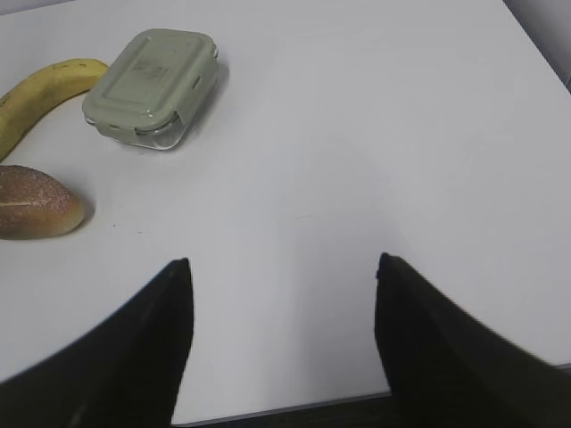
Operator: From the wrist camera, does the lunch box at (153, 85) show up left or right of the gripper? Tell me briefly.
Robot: Left, that's it.
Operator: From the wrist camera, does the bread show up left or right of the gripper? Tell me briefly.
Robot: Left, that's it.
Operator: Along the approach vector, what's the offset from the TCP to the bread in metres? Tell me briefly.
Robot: The bread: 0.250m.
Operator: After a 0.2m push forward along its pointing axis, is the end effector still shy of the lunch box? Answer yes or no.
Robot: Yes.
